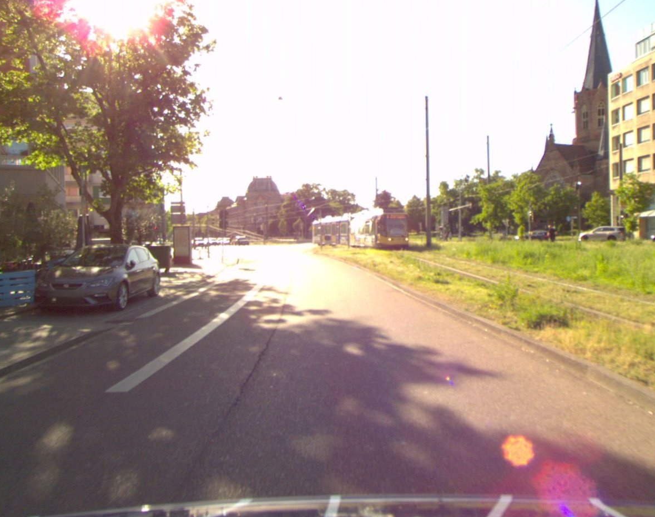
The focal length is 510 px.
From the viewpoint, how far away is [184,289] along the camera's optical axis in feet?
54.0

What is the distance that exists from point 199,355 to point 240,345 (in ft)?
2.38

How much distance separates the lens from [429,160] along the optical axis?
121ft

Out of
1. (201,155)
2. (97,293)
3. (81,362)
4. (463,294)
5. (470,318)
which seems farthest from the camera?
(201,155)

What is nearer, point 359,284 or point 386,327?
point 386,327

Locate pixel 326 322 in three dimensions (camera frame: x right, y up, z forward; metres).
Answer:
(0.00, -1.18, 9.48)

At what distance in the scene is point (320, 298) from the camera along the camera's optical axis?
13.0m

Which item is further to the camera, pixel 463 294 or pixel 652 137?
pixel 652 137

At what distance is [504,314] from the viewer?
338 inches

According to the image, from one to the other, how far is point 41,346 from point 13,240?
475 centimetres

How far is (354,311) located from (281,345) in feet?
10.7

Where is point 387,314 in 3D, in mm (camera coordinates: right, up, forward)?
(1192, -1082, 9924)

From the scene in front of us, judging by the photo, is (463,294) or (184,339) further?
(463,294)

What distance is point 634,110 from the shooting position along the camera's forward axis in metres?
61.8

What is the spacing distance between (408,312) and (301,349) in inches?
129

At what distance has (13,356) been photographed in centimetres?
749

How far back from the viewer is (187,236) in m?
30.5

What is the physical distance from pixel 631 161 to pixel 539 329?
67.7 metres

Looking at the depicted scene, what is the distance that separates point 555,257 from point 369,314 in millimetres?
13289

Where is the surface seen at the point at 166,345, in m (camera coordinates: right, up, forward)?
(-2.53, -1.36, 8.09)

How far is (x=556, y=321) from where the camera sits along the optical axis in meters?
7.07

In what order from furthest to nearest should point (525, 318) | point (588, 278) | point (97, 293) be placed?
point (588, 278)
point (97, 293)
point (525, 318)

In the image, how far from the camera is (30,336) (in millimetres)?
8771
